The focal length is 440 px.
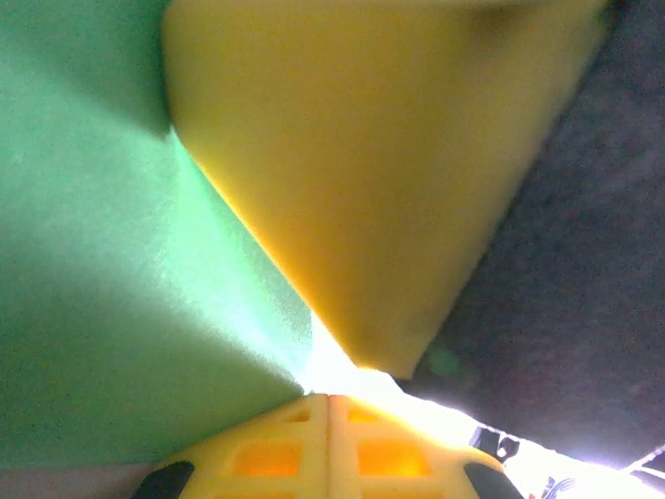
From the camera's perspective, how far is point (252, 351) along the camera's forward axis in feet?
0.246

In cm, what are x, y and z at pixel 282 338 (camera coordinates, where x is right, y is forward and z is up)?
(-0.9, 8.1, -1.7)

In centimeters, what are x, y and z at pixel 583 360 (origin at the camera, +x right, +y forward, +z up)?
(2.1, 3.6, -0.9)

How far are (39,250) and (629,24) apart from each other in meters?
0.051

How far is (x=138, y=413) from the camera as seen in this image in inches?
2.34

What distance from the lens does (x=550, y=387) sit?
4.0 cm

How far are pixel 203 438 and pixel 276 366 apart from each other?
0.059 ft

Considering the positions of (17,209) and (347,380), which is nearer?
(17,209)

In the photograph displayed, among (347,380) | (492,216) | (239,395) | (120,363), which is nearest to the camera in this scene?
(492,216)

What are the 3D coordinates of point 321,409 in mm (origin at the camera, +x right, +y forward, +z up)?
(-2, 81, -30)

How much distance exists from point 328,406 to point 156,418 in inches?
1.29

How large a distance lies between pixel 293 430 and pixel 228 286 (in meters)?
0.028

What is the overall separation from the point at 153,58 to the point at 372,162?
3.2 cm

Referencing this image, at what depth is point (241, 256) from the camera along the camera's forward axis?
6.7cm

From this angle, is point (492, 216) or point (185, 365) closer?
point (492, 216)

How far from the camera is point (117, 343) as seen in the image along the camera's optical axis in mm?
54

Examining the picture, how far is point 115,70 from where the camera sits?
45 millimetres

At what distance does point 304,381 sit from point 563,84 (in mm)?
78

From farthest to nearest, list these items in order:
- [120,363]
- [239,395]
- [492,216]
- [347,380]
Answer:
[347,380] → [239,395] → [120,363] → [492,216]

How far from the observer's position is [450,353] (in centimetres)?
3.9

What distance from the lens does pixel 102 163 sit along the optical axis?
4.7 cm

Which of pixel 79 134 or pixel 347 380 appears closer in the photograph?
pixel 79 134

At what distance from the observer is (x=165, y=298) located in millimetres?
58
